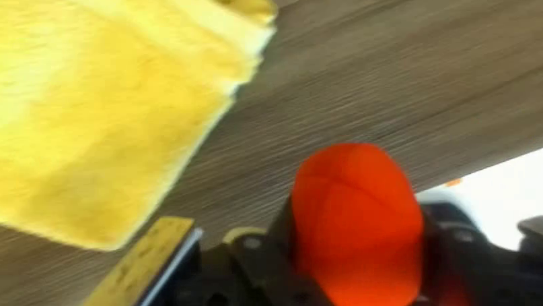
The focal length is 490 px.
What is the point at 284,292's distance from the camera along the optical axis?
0.10 metres

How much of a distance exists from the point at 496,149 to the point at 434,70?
0.09 metres

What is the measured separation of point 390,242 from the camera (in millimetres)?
133

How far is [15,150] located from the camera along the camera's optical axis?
0.26m

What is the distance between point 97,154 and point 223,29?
0.333 ft

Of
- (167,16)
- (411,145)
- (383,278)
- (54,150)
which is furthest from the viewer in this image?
(411,145)

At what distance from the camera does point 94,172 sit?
10.97 inches

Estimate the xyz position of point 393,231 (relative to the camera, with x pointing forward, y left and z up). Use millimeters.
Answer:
(134, -33, -21)

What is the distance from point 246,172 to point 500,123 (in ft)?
0.53

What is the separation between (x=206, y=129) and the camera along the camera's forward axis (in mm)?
269

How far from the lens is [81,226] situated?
0.952ft

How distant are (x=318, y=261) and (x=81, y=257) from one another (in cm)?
24.7

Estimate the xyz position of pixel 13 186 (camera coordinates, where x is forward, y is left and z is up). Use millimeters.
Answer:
(271, 143, -18)

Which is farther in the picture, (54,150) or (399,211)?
(54,150)

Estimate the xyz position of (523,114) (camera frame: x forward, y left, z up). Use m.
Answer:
(0.311, -0.158, 0.024)

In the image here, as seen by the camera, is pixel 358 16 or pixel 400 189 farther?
pixel 358 16

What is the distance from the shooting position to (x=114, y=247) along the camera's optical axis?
30.2 centimetres

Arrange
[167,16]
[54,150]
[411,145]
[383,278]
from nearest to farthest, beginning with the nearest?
[383,278] → [167,16] → [54,150] → [411,145]

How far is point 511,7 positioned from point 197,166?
0.638 feet

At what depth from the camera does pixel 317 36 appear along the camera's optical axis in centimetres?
25.7

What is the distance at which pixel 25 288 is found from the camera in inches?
13.51

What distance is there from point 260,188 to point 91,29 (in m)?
0.14

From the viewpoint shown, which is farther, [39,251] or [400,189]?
[39,251]
